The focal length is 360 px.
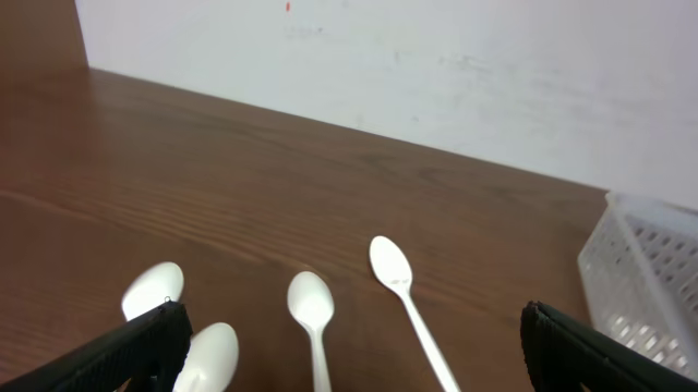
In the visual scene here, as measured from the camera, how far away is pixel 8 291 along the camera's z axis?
254 millimetres

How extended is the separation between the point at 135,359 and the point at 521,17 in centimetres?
57.6

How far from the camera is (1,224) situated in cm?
30.2

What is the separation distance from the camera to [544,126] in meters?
0.565

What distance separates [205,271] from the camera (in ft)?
0.990

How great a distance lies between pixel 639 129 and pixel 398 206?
422 millimetres

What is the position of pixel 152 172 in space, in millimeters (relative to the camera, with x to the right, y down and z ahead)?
(-229, -28, 404)

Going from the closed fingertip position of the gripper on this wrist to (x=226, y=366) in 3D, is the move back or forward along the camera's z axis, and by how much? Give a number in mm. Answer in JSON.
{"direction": "forward", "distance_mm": 142}

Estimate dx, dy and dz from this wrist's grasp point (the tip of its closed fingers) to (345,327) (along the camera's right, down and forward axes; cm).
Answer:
(-0.4, 7.0, 18.7)

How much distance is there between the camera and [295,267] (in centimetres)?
32.6

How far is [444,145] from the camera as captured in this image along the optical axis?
1.989 feet

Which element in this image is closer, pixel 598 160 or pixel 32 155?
pixel 32 155

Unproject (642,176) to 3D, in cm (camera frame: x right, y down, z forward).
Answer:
(48.9, -3.4, 58.8)

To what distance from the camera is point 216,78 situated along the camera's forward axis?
606 millimetres

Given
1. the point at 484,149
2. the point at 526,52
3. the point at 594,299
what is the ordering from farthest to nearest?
1. the point at 484,149
2. the point at 526,52
3. the point at 594,299

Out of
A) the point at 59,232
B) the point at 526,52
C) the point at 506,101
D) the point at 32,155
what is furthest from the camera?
the point at 506,101

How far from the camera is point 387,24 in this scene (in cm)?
51.9

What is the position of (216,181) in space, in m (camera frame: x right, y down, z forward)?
(-0.158, -0.018, 0.414)

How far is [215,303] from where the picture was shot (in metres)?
0.278

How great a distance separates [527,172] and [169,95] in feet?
2.038

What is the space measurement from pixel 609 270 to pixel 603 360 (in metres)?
0.354

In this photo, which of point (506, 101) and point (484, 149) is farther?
point (484, 149)

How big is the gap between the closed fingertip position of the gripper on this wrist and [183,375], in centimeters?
18.9

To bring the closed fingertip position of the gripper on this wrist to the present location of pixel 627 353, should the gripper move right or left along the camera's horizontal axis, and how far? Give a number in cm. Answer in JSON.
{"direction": "right", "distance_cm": 5.2}

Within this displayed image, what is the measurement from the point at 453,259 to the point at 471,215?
0.336 feet

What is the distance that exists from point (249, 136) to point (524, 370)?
43.9 centimetres
